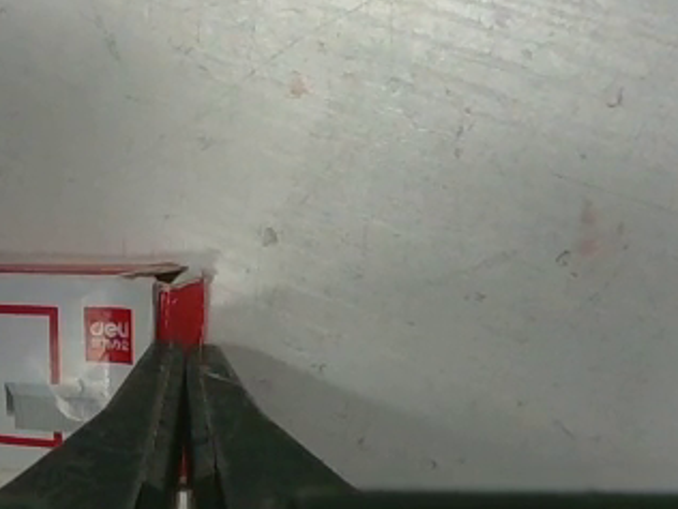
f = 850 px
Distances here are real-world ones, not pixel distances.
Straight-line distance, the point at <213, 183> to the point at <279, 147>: 1.4 cm.
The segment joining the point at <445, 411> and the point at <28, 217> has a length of 8.6 cm.
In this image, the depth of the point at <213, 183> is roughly 15.1 cm.
